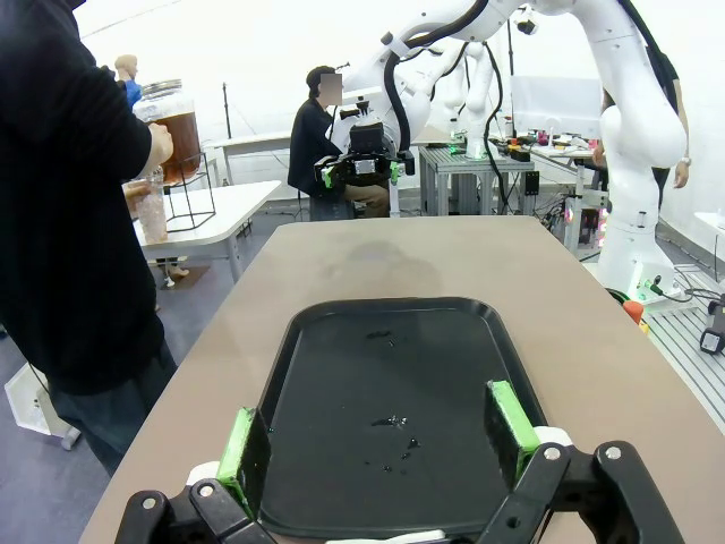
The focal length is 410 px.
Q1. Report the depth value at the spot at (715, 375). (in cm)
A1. About 51.9 cm

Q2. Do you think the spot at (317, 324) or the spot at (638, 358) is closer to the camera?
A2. The spot at (638, 358)

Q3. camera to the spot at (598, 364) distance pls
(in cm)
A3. About 42.5 cm

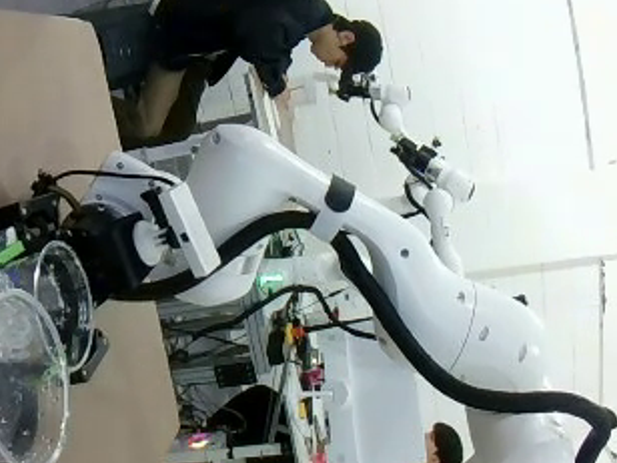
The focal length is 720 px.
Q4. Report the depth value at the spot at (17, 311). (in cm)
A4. About 33.8 cm

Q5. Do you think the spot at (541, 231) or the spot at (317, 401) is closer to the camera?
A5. The spot at (317, 401)

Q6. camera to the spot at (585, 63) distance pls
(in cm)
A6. About 383.3 cm

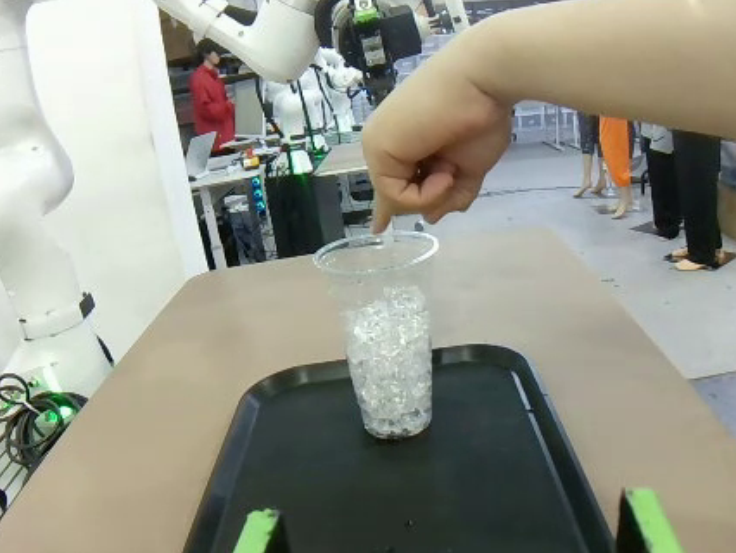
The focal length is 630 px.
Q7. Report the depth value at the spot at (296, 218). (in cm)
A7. About 318.0 cm

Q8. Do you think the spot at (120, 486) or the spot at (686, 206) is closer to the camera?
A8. The spot at (120, 486)

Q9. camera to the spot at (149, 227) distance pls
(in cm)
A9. About 195.9 cm

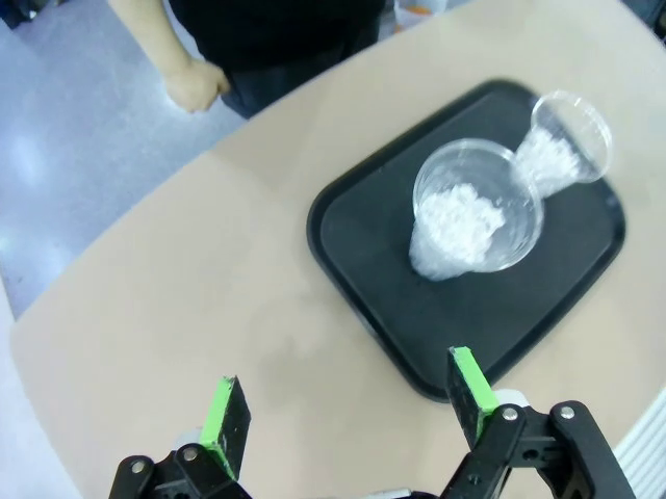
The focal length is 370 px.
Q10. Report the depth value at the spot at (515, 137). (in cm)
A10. About 40.7 cm

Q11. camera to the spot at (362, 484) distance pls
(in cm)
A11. About 36.2 cm

